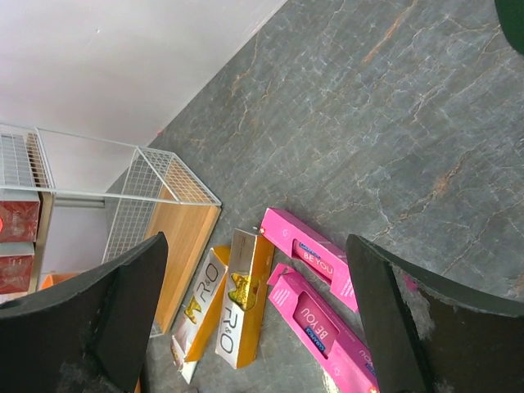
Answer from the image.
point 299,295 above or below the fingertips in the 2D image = below
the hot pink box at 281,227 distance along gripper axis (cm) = 15
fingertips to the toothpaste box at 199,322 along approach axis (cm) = 9
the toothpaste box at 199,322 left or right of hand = left
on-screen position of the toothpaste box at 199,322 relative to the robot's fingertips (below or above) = below
